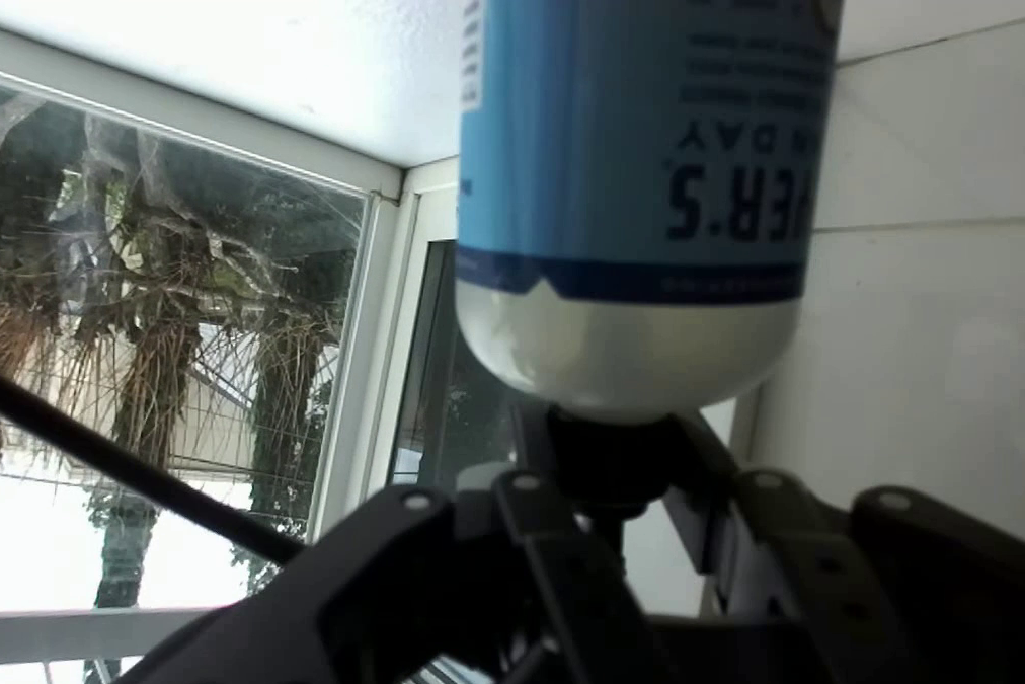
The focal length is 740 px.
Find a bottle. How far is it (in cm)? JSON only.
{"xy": [645, 102], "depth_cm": 10.7}
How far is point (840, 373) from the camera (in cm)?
27.3
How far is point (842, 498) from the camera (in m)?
0.27
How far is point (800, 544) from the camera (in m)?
0.10
